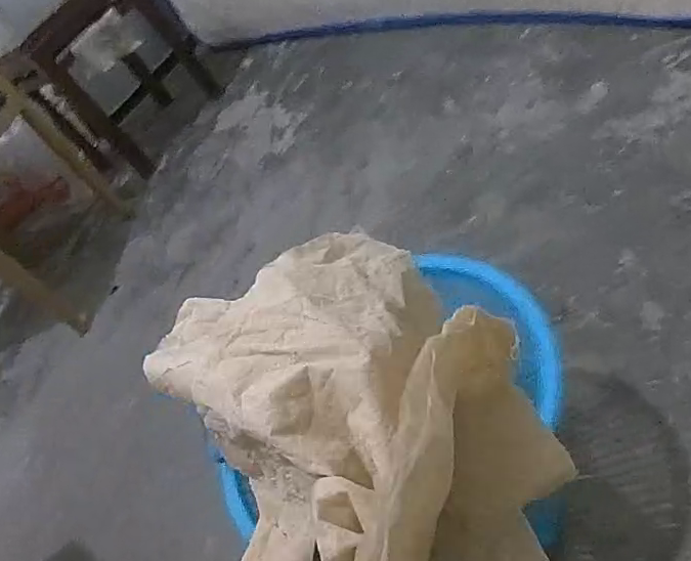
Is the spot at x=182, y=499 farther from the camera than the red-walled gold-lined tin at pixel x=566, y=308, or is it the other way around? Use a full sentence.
I don't see any red-walled gold-lined tin in this image.
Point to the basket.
x=535, y=336
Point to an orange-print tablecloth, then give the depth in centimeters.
This image doesn't seem to have an orange-print tablecloth in it.
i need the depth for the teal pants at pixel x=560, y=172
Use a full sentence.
The camera can't see the teal pants from here.
